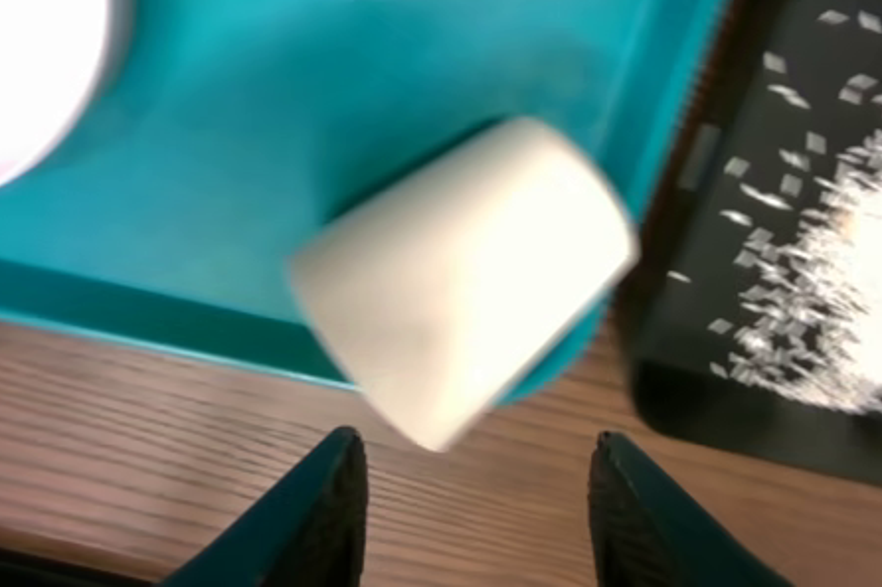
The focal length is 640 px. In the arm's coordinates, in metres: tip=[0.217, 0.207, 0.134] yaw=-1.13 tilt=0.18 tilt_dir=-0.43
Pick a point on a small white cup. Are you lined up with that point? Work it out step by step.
Small white cup: at (451, 277)
Spot straight below the gripper: (435, 271)
Error right in the picture ≈ 0.005 m
Error up in the picture ≈ -0.002 m
Picture right, in the arm's axes = (cos(yaw), sin(yaw)) = (cos(-1.13), sin(-1.13)) = (0.427, -0.904)
Picture up, in the arm's axes = (-sin(yaw), cos(yaw)) = (0.904, 0.427)
Move = error right × picture right + error up × picture up = 0.005 × (0.427, -0.904) + (-0.002) × (0.904, 0.427) = (0.000, -0.005) m
Goal = tip + move = (0.217, 0.207) + (0.000, -0.005) = (0.217, 0.202) m
Distance to move = √(0.000² + (-0.005)²) = 0.005 m
Lined up (within 0.02 m)? 0.005 < 0.02, so yes
